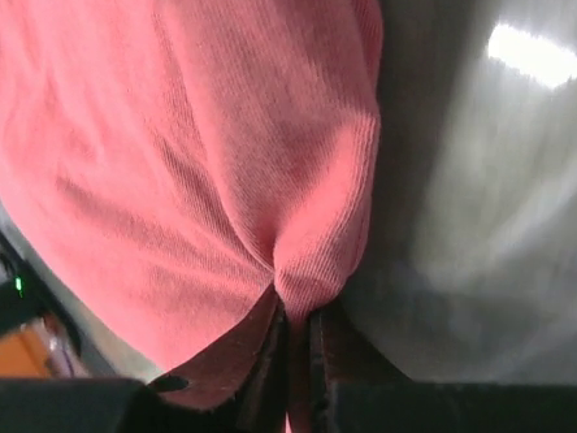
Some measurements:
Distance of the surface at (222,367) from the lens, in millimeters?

83 mm

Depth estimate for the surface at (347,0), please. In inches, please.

3.6 in

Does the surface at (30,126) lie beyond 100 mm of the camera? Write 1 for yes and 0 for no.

1

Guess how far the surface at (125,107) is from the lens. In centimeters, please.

16.7 cm

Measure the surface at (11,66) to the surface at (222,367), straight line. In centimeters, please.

20.8 cm

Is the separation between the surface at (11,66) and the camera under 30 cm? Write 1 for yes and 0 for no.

1

